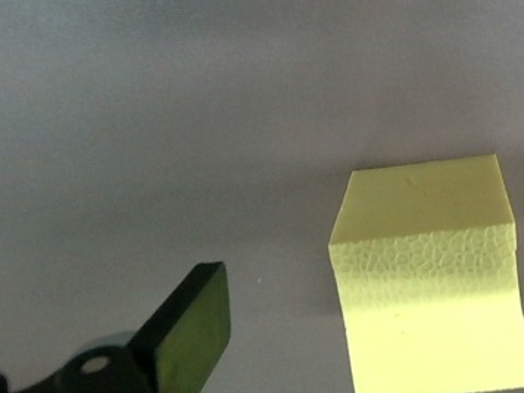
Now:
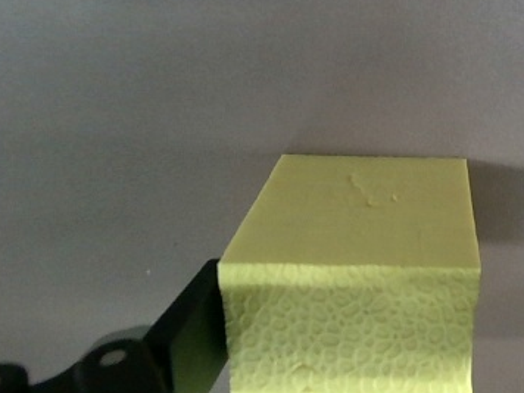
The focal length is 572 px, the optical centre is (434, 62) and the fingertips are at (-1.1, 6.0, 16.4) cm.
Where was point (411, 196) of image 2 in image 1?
[457, 185]
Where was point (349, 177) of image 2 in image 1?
[408, 179]
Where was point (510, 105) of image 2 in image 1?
[523, 106]
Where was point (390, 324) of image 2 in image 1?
[456, 274]
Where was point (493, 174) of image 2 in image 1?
[519, 162]
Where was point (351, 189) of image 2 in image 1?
[411, 186]
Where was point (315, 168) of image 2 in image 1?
[381, 176]
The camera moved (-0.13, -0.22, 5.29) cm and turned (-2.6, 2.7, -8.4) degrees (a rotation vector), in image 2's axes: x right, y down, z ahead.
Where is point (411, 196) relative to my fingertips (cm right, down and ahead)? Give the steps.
In image 1: (457, 185)
Lens distortion: small
With the camera's turn undone = (457, 185) rotated by (2.6, -2.7, 8.4) degrees = (414, 158)
Disparity in y = 158 − 196 = -38 px
Pixels from centre = 158 − 62 = 96 px
Depth = (focal length × move down − pixels from centre × move ahead) ÷ disparity = (572 × (-0.22) − 96 × 5.29) ÷ (-38) = (-125.84 − 507.84) ÷ (-38) = -633.68 ÷ (-38) = 16.7 cm
Right of the camera = (x − centre x) × depth ÷ focal length = (411 − 434) × 16.7 ÷ 572 = -0.7 cm
Down from the camera = (y − centre y) × depth ÷ focal length = (196 − 62) × 16.7 ÷ 572 = 3.9 cm
Offset = (right, down, depth) − fingertips = (-0.7, 3.9, 16.7) − (-1.1, 6.0, 16.4) = (0.4, -2.1, 0.3) cm
Would the fingertips close on that exact spot? no
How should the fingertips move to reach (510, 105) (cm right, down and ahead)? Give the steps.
In image 1: (523, 106)
Lens distortion: small
With the camera's turn undone = (523, 106) rotated by (2.6, -2.7, 8.4) degrees = (490, 90)
Disparity in x = 490 − 510 = -20 px
Pixels from centre = 490 − 434 = 56 px
Depth = (focal length × move right − pixels from centre × move ahead) ÷ disparity = (572 × (-0.13) − 56 × 5.29) ÷ (-20) = (-74.36 − 296.24) ÷ (-20) = -370.6 ÷ (-20) = 18.5 cm
Right of the camera = (x − centre x) × depth ÷ focal length = (510 − 434) × 18.5 ÷ 572 = 2.5 cm
Down from the camera = (y − centre y) × depth ÷ focal length = (105 − 62) × 18.5 ÷ 572 = 1.4 cm
Offset = (right, down, depth) − fingertips = (2.5, 1.4, 18.5) − (-1.1, 6.0, 16.4) = (3.6, -4.6, 2.1) cm
Would the fingertips close on that exact spot? no
